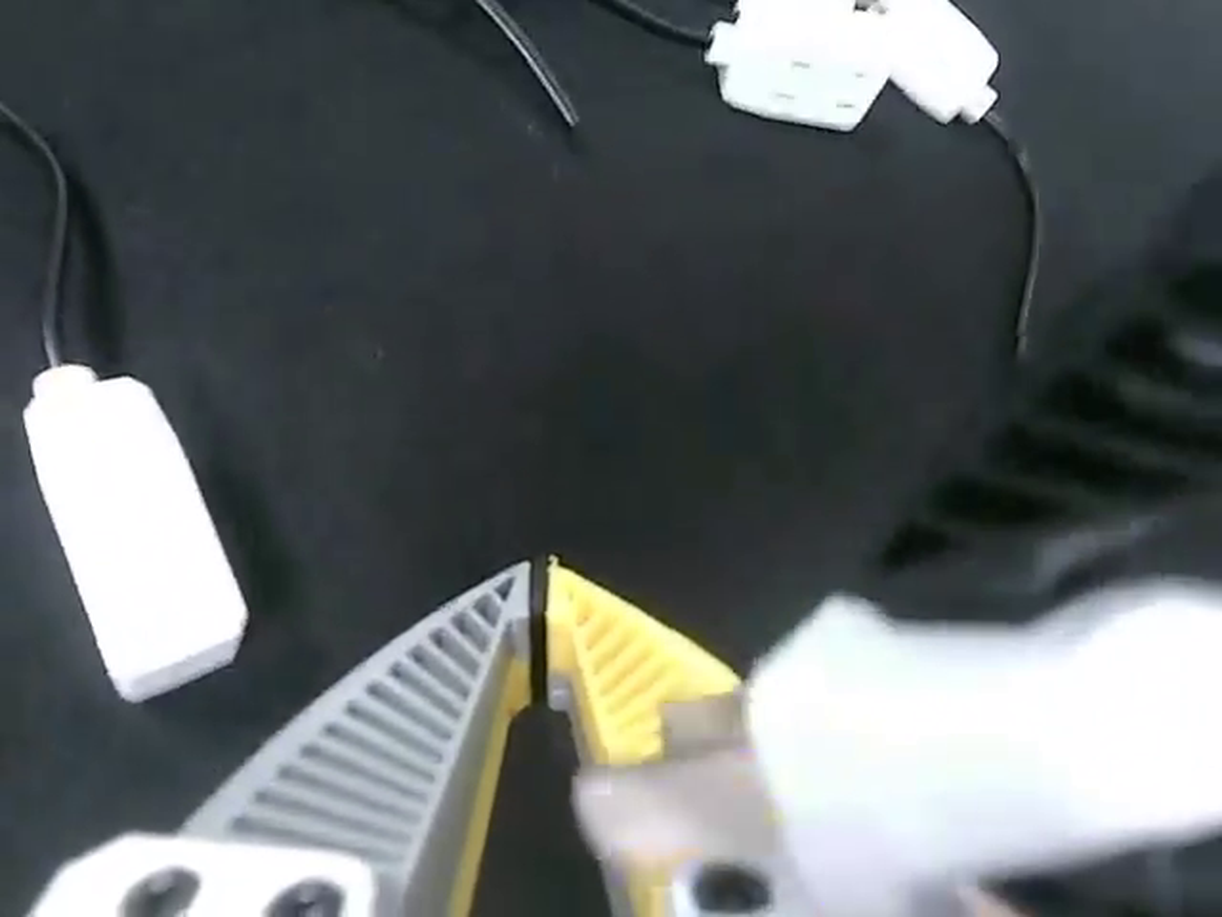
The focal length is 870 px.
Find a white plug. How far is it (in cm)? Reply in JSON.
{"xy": [159, 591], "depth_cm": 14.9}
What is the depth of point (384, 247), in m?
0.221
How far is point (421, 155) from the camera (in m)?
0.237
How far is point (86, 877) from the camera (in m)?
0.069
